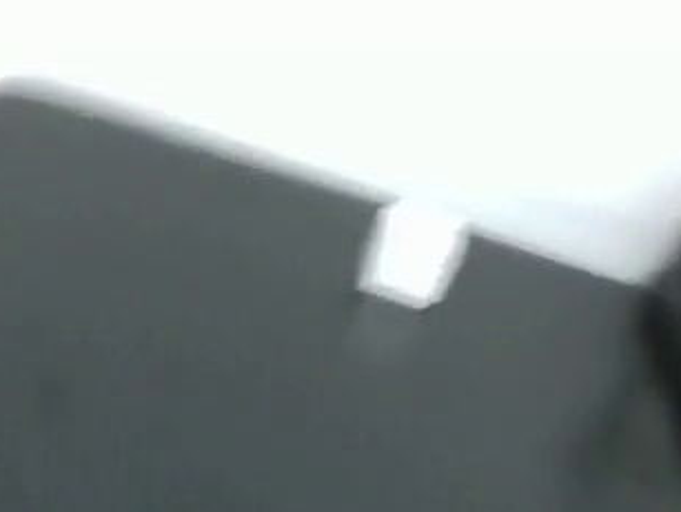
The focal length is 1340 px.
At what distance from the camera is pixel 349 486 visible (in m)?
0.486

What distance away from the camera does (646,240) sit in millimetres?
728

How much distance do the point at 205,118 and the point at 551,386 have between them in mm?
241

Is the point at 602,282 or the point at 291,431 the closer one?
the point at 291,431

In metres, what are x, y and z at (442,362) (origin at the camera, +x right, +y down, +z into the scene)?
(0.044, 0.046, 0.583)

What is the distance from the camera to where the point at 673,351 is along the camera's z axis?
666 millimetres

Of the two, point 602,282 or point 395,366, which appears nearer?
point 395,366

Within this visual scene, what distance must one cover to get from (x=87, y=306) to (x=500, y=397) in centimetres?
18.1

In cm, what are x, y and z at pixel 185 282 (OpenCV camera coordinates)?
(-6.6, 1.1, 56.2)

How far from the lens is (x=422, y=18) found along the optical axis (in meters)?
0.684

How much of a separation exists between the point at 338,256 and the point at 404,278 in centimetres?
3.6

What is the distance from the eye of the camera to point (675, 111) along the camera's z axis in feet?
2.284

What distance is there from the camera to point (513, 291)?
662 millimetres

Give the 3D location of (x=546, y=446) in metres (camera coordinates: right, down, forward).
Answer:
(0.085, 0.079, 0.557)

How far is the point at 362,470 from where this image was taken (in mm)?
497

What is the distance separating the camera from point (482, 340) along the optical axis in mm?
611

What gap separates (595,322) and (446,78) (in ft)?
0.478

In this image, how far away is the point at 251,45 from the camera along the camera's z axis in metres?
0.696

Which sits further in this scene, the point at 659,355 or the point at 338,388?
the point at 659,355

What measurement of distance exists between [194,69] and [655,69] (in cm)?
23.4

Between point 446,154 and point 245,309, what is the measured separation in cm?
19.5
